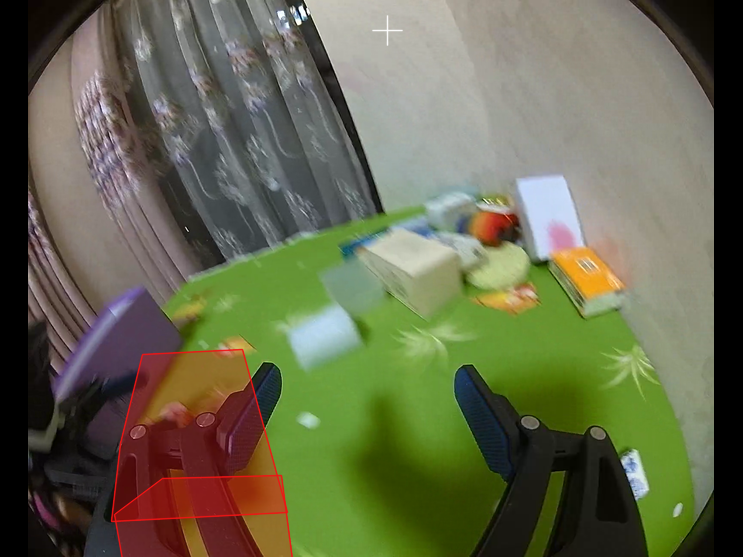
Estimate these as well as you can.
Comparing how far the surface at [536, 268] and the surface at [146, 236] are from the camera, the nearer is the surface at [536, 268].
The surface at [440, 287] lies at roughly 0.25 meters from the camera.
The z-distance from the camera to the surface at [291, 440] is 0.20 meters.
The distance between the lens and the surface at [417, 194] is 0.48 meters.
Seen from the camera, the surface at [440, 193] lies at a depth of 0.47 meters.
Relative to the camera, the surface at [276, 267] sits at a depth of 0.49 meters.
